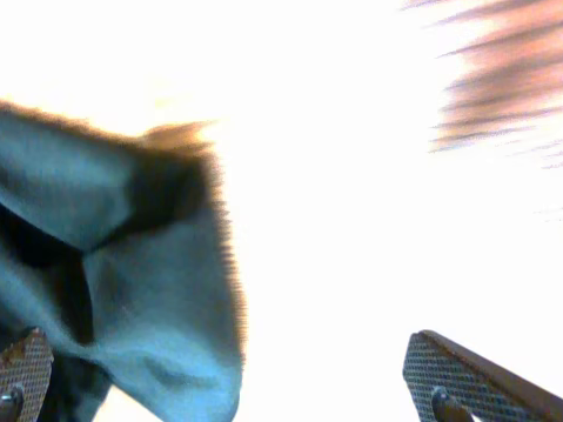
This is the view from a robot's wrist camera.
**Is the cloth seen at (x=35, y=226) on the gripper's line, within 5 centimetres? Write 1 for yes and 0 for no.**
0

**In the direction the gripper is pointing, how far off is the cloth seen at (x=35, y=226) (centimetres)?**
6.0

